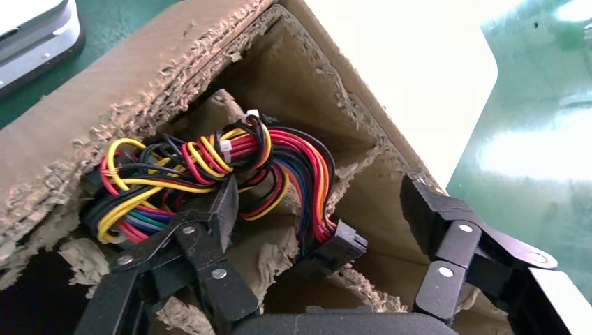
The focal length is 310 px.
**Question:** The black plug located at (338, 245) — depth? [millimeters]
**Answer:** It's 171 mm away.

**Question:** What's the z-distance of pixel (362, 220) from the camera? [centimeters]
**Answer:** Close to 31.2 cm.

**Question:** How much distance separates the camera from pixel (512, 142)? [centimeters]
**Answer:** The camera is 253.7 cm from pixel (512, 142).

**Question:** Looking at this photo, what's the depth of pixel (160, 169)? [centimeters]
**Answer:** The camera is 12.9 cm from pixel (160, 169).

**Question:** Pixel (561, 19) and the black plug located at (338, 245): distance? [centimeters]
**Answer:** That's roughly 428.1 cm.

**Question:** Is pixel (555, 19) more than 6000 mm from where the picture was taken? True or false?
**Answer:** false

